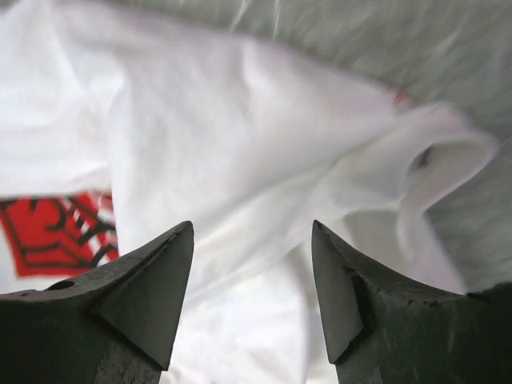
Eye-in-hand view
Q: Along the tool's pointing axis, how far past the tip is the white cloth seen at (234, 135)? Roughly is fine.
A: 0.06 metres in the pointing direction.
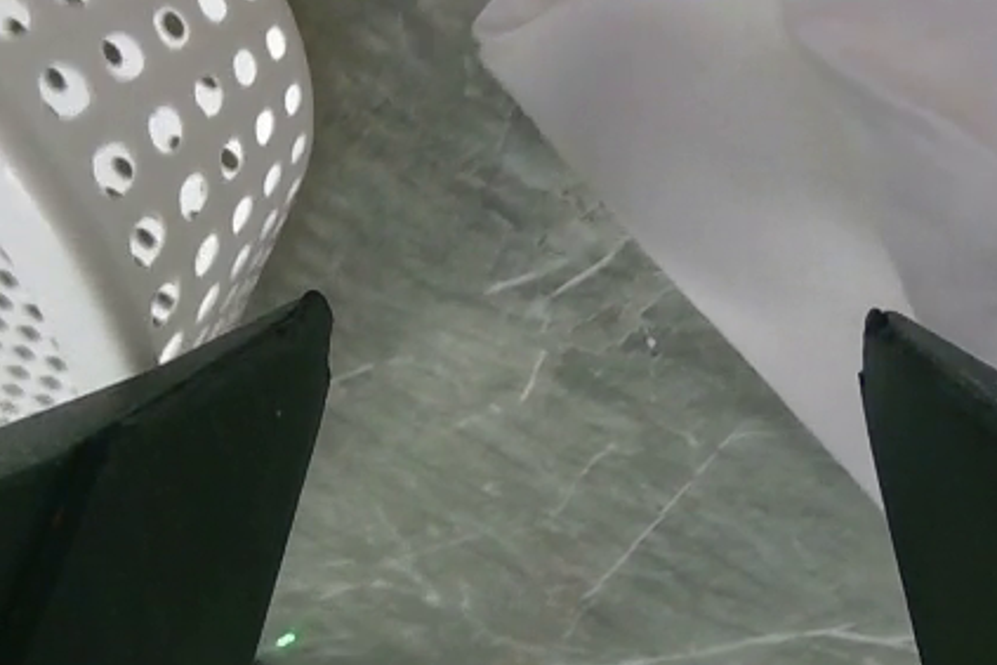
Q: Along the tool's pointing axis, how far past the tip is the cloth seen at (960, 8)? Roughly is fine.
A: 0.04 metres in the pointing direction.
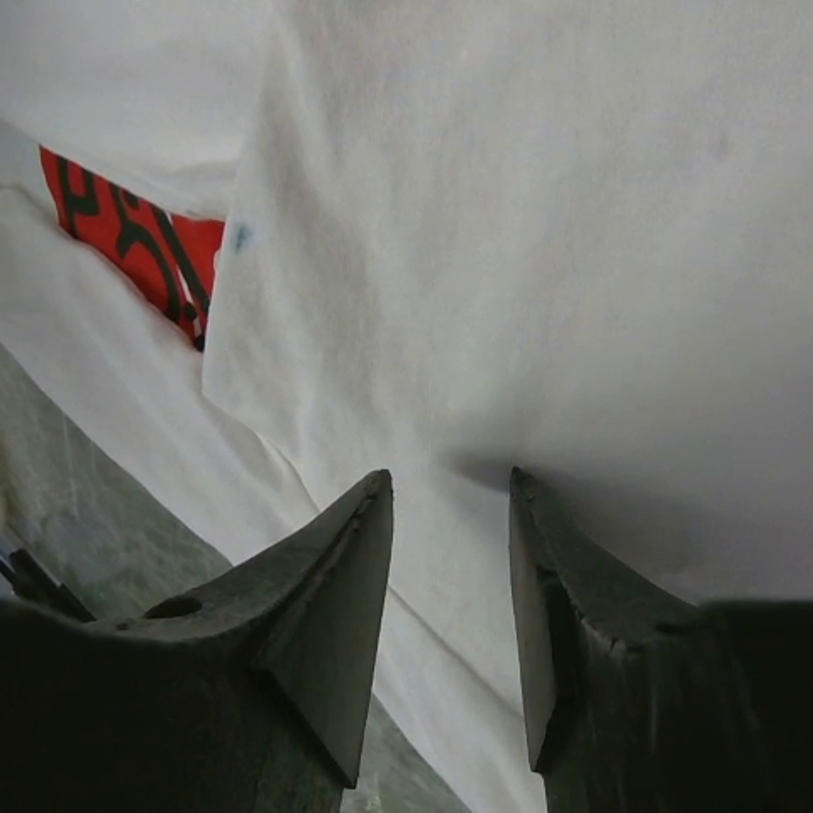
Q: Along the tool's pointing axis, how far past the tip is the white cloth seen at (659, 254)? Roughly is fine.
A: 0.01 metres in the pointing direction.
